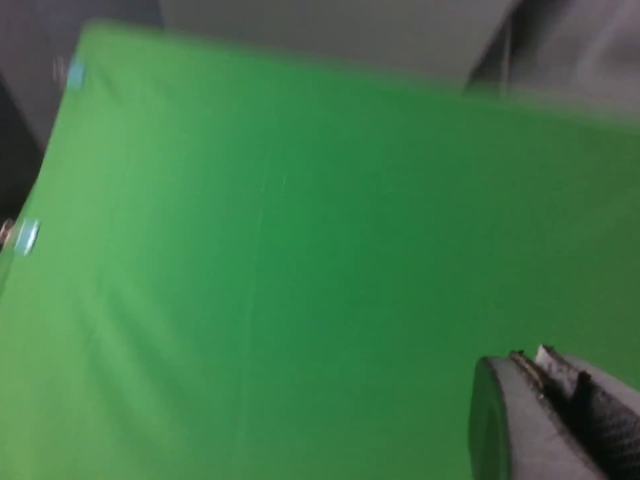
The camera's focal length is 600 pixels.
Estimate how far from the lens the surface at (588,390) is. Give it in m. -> 0.101 m
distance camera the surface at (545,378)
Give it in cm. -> 10.6 cm
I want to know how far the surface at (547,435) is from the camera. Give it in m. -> 0.090 m
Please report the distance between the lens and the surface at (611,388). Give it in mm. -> 103 mm
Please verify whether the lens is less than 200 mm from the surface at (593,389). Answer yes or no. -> yes
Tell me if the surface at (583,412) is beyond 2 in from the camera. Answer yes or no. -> yes
